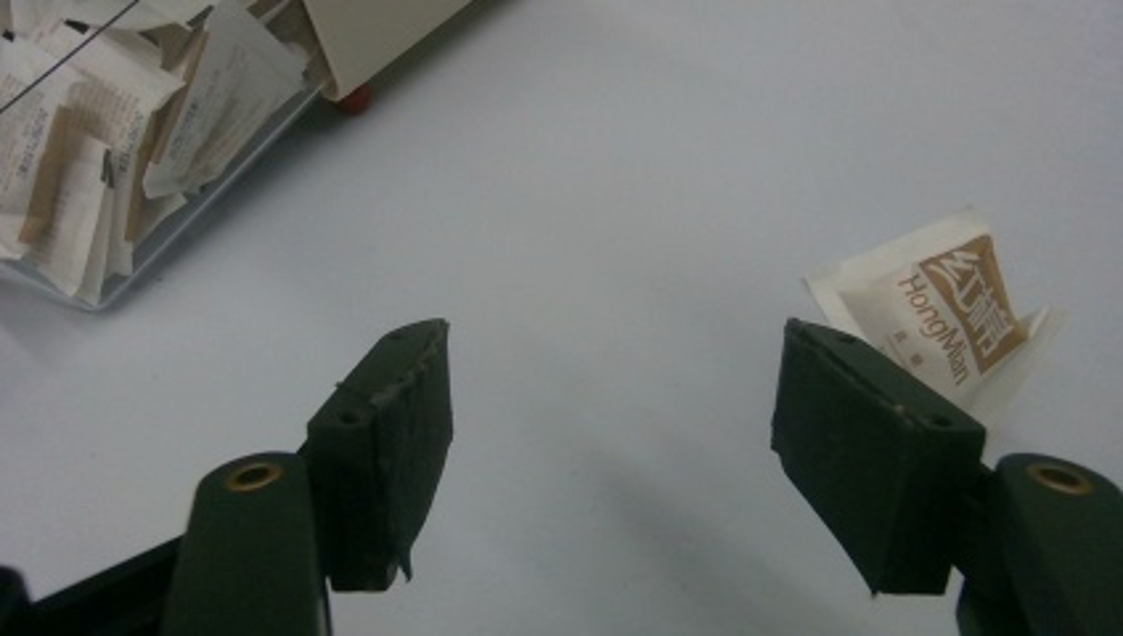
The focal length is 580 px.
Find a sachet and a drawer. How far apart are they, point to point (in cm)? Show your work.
Sachet: pixel (944, 311), depth ≈ 15.5 cm
Drawer: pixel (199, 200), depth ≈ 19.3 cm
Difference across the image ≈ 22.9 cm
Depth difference = 19.3 − 15.5 = 3.8 cm
Straight-line distance = √(difference across the image² + depth difference²) = √(22.9² + 3.8²) = 23.2 cm
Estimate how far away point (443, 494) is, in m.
0.15
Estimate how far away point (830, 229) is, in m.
0.19
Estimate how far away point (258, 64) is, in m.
0.19
